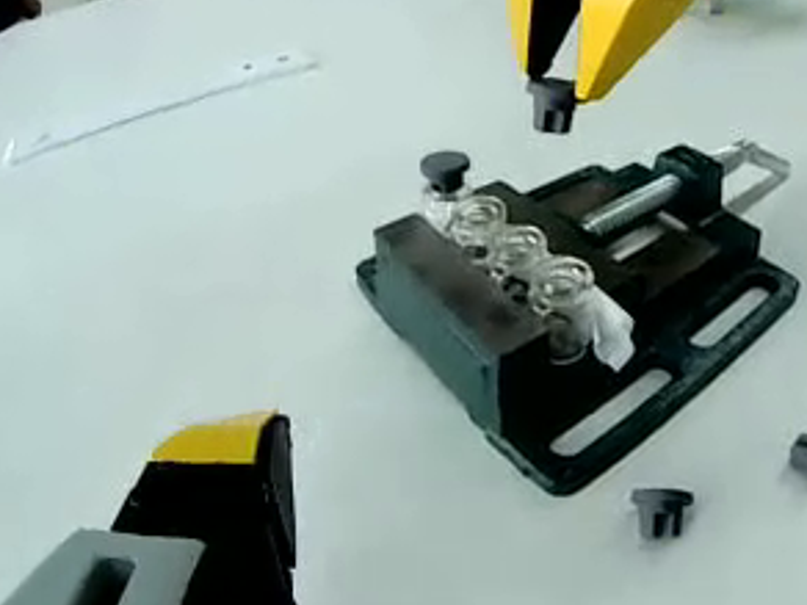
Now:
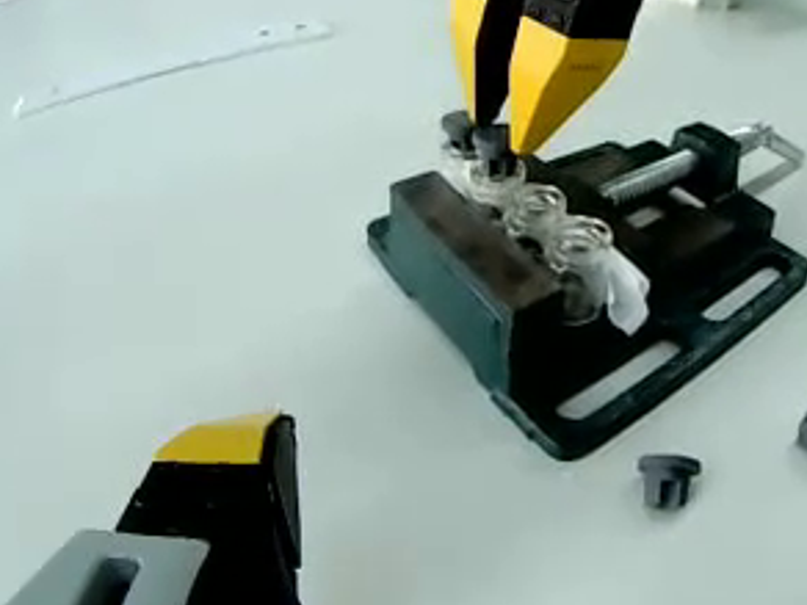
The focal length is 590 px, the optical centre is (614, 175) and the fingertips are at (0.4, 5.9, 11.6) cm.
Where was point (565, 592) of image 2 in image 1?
out of view
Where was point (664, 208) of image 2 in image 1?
[652, 230]
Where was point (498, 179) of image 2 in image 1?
[479, 221]
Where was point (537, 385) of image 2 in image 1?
[528, 424]
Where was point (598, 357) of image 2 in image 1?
[589, 391]
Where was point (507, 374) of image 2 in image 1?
[497, 415]
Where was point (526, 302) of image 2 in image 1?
[511, 347]
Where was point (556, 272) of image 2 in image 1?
[540, 314]
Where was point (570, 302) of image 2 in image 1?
[557, 341]
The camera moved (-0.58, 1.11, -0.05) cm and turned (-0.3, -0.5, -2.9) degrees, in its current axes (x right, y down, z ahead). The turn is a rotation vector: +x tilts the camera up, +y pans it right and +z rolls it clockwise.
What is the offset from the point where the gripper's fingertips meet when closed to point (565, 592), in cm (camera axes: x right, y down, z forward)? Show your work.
Same point in image 1: out of view, so can't triangulate
Estimated depth: about 12.8 cm
Right of the camera: about -1.3 cm
Down from the camera: about 11.1 cm
Offset = (right, down, depth) - fingertips = (-1.3, 11.1, 12.8) - (0.4, 5.9, 11.6) = (-1.7, 5.2, 1.2) cm
Between the fingers? no
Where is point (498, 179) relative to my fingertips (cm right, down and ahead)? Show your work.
Same point in image 1: (479, 221)
Lens distortion: small
Corrected for the turn = (479, 221) rotated by (0.3, 0.5, 2.9) degrees = (482, 211)
Disparity in y = 211 - 179 = 32 px
Pixels from centre = 211 - 175 = 36 px
Depth = (focal length * move down - pixels from centre * move ahead) / disparity = (590 * 1.11 - 36 * (-0.05)) / 32 = (654.9 - (-1.8)) / 32 = 656.7 / 32 = 20.5 cm
Right of the camera = (x - centre x) * depth / focal length = (498 - 614) * 20.5 / 590 = -4.0 cm
Down from the camera = (y - centre y) * depth / focal length = (179 - 175) * 20.5 / 590 = 0.1 cm
Offset = (right, down, depth) - fingertips = (-4.0, 0.1, 20.5) - (0.4, 5.9, 11.6) = (-4.4, -5.8, 8.9) cm
Between the fingers? no
